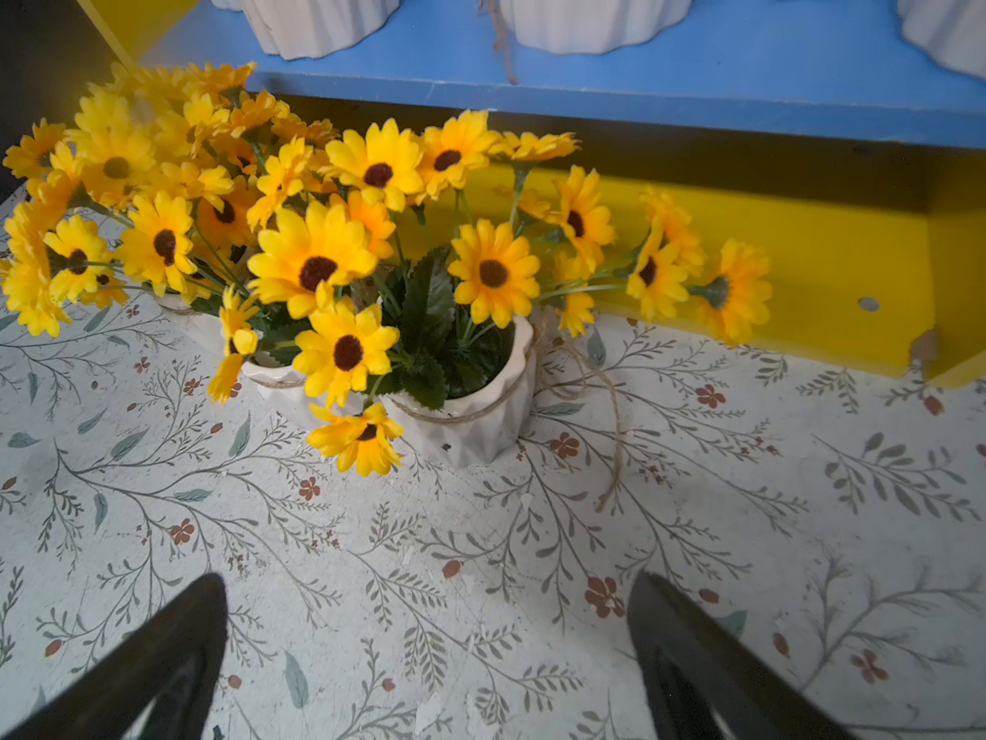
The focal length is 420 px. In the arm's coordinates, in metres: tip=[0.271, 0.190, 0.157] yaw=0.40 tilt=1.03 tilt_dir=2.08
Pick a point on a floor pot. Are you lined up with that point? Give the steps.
Floor pot: pixel (463, 423)
Where the gripper would land if lowered vertically: (487, 622)
Offset right in the image ≈ -0.003 m
Offset up in the image ≈ 0.076 m
Image right, in the arm's axes = (cos(yaw), sin(yaw)) = (cos(0.40), sin(0.40)) = (0.921, 0.389)
Image up, in the arm's axes = (-sin(yaw), cos(yaw)) = (-0.389, 0.921)
Move = offset right · image right + offset up · image up = -0.003 · (0.921, 0.389) + 0.076 · (-0.389, 0.921) = (-0.032, 0.069) m
Goal = tip + move = (0.271, 0.190) + (-0.032, 0.069) = (0.239, 0.259) m
Length of the move = √((-0.032)² + 0.069²) = 0.076 m
Lined up (within 0.02 m)? 0.076 ≥ 0.02, so no
